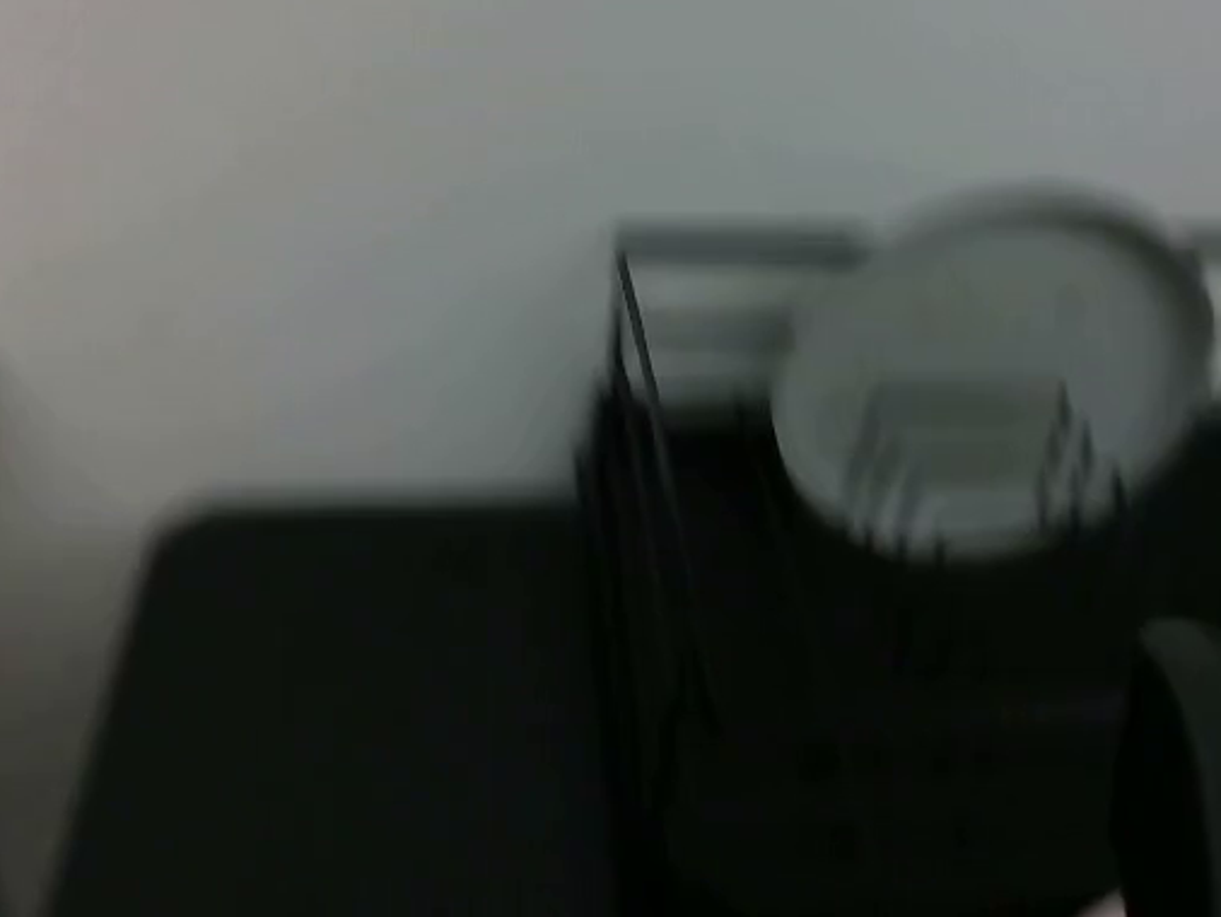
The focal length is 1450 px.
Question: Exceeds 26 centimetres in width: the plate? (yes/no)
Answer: no

